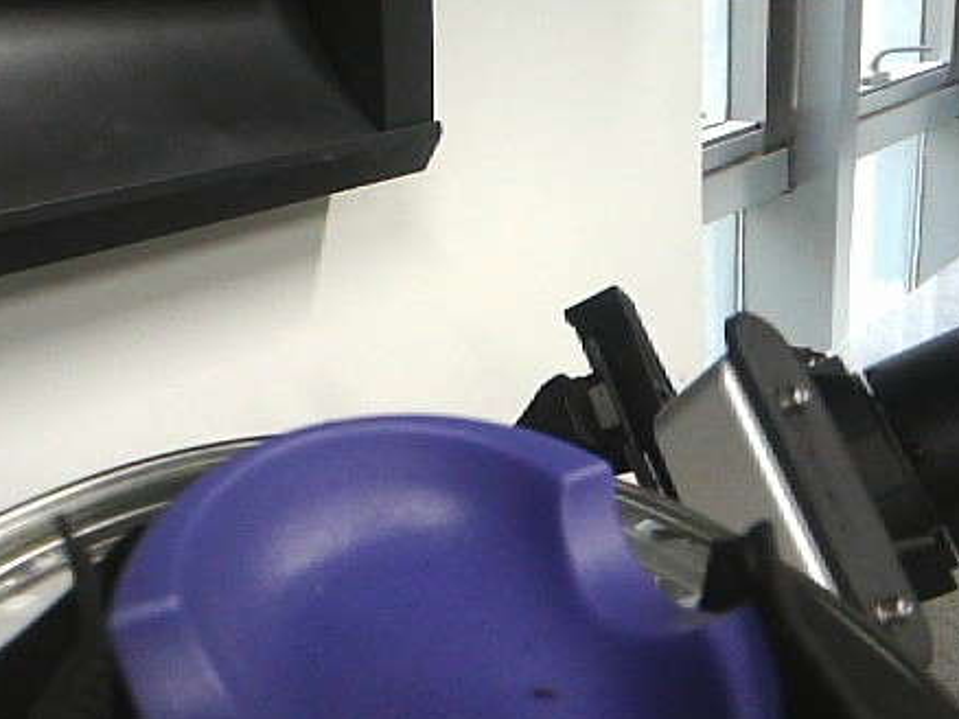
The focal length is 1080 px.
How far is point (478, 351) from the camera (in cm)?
66.0
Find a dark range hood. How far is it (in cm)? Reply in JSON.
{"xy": [40, 42], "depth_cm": 40.2}
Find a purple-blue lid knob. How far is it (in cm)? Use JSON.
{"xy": [406, 656], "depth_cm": 9.6}
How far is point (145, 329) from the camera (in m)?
0.480
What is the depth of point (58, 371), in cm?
45.1
